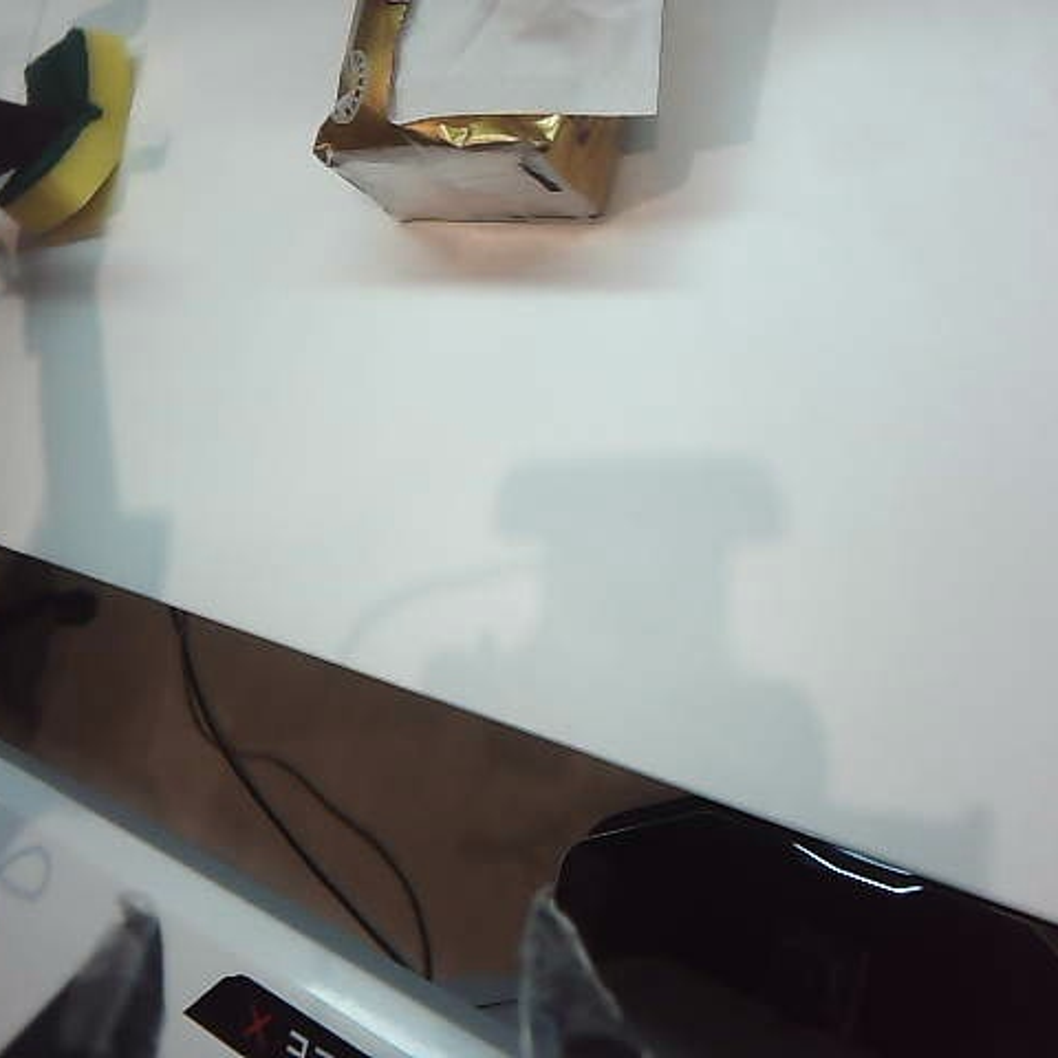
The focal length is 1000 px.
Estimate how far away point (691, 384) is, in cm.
31.7
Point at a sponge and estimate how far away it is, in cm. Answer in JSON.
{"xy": [80, 78], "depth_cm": 53.8}
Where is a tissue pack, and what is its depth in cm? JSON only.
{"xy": [457, 166], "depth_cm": 33.5}
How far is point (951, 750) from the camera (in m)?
0.255
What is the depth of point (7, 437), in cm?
57.4
